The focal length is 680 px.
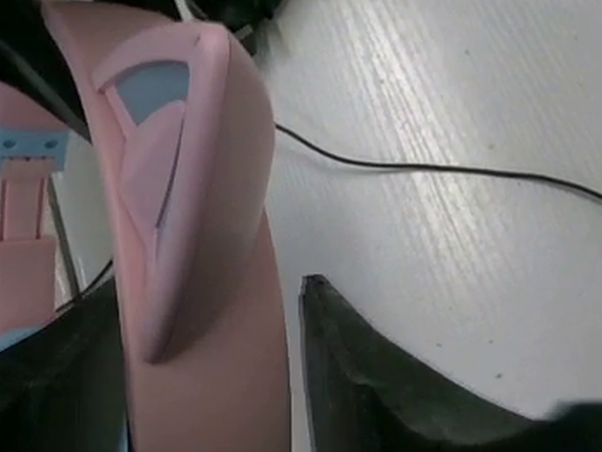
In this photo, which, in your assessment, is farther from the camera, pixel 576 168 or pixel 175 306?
pixel 576 168

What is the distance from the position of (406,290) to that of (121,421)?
26.6 cm

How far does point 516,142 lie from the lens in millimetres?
366

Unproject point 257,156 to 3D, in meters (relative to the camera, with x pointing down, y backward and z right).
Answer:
(-0.010, -0.100, -0.007)

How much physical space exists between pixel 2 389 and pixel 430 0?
14.12 inches

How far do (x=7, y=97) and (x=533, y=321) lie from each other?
0.880 ft

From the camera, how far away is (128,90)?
11.0 centimetres

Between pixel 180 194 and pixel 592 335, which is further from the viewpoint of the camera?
pixel 592 335

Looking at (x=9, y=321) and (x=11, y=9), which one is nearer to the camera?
(x=11, y=9)

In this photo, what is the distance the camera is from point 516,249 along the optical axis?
35.8cm

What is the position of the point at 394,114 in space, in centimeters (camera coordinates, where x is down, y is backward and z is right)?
(-6.2, -38.3, 5.1)

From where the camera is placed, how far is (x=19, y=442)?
6.6cm

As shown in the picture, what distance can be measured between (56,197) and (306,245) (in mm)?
167

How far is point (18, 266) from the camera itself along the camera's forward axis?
0.25 metres

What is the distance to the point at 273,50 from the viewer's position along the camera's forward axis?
405 mm

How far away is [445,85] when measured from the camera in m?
0.38

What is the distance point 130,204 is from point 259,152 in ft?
0.08

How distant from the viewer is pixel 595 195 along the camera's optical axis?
352 mm

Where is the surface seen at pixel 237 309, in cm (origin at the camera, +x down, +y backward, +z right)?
(1.3, -10.8, -1.0)

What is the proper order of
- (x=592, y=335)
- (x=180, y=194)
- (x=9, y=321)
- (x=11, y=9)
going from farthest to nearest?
(x=592, y=335) → (x=9, y=321) → (x=11, y=9) → (x=180, y=194)

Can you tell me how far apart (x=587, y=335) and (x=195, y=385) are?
11.34 inches

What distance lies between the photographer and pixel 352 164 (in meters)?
0.38

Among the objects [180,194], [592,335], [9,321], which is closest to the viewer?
[180,194]
